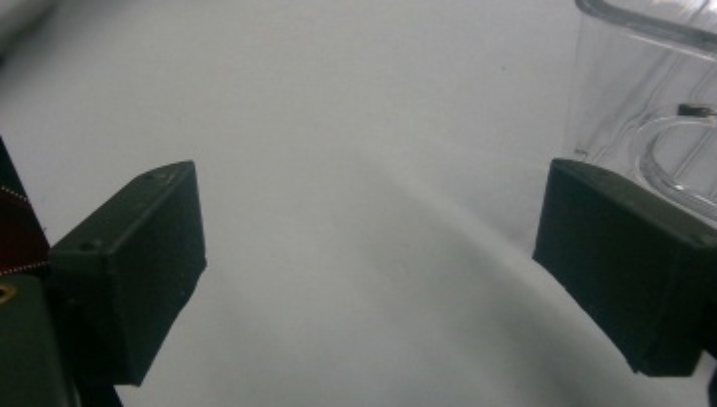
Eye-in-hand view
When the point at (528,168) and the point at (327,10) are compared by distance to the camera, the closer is the point at (528,168).
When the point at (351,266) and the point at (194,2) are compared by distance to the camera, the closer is the point at (351,266).
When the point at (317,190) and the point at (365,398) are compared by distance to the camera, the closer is the point at (365,398).
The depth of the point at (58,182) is 222 mm.
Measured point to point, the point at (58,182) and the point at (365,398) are 198 mm apart.
